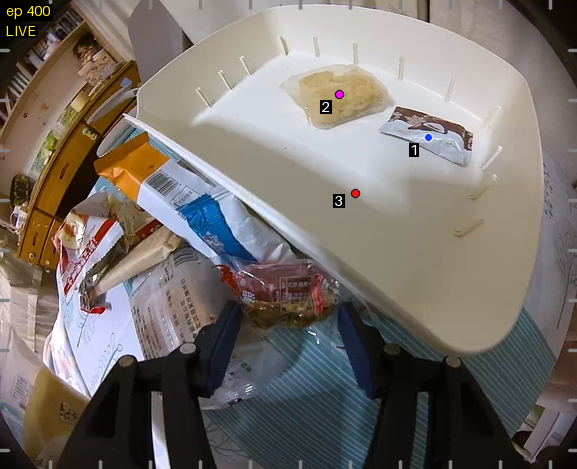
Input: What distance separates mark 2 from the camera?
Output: 0.147 meters
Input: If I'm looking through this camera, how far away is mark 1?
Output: 0.135 meters
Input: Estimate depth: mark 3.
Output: 0.148 meters
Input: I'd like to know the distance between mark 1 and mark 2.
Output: 0.082 meters
